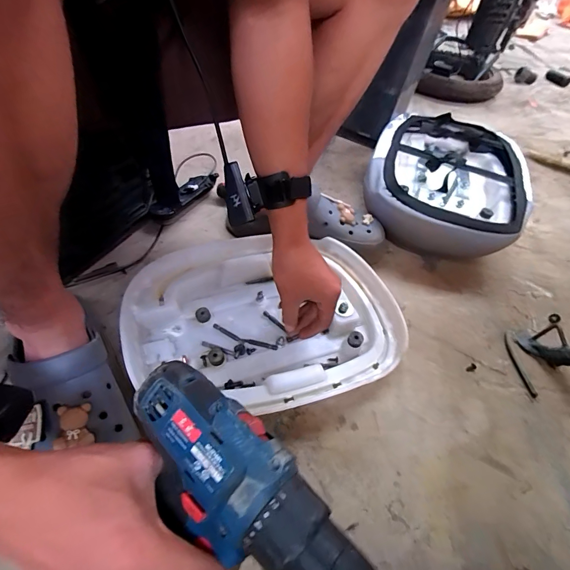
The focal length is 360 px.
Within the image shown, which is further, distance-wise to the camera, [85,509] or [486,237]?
[486,237]

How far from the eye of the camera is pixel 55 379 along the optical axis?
0.336 meters

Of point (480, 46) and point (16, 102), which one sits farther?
point (480, 46)

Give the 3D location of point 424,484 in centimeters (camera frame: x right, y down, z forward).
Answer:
(15.0, 21.6, 40.4)

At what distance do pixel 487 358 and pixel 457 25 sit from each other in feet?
4.187

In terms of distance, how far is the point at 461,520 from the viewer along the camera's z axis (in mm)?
387

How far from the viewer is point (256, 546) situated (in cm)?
18.8

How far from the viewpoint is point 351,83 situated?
439mm

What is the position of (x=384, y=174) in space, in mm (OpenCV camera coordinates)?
(166, -187, 625)

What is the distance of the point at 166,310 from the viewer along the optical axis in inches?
18.85

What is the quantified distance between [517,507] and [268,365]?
30.7 centimetres

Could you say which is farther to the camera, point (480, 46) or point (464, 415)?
point (480, 46)

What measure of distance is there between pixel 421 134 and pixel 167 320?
0.635 m

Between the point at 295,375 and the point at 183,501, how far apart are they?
24.0 cm

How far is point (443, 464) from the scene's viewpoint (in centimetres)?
42.2

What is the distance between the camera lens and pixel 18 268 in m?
0.216

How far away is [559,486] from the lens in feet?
1.390

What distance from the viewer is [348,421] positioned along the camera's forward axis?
0.440 meters

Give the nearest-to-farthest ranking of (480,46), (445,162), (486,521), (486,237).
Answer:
(486,521), (486,237), (445,162), (480,46)

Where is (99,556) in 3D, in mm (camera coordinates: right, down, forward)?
(-91, 133, 175)

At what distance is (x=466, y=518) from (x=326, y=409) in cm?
17.4

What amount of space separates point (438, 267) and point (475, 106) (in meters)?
0.772

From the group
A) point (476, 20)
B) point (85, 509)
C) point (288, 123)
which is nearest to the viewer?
point (85, 509)
